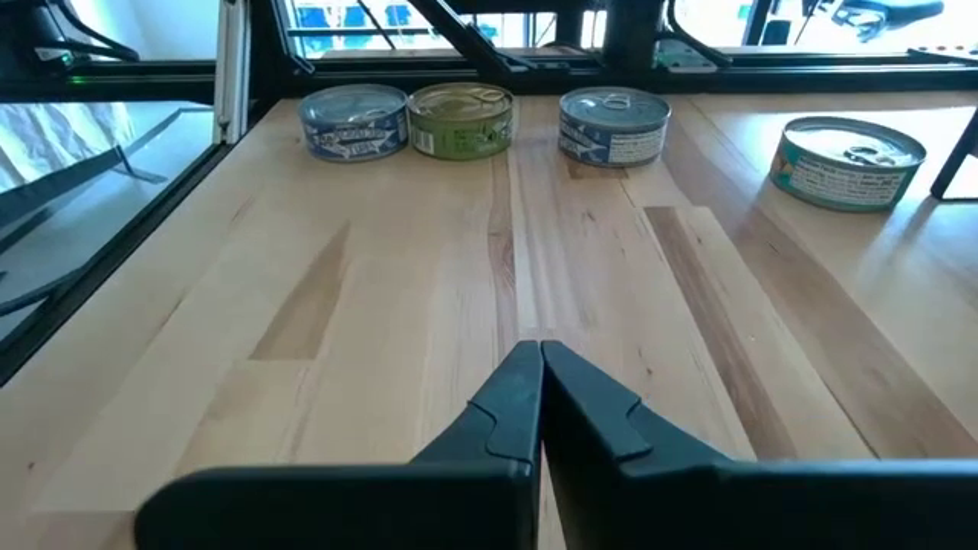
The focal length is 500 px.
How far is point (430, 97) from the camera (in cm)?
40.9
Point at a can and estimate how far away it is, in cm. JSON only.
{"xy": [847, 162], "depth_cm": 31.2}
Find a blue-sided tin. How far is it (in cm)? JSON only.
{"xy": [355, 115], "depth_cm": 37.9}
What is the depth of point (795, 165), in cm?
33.6
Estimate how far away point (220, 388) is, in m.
0.21
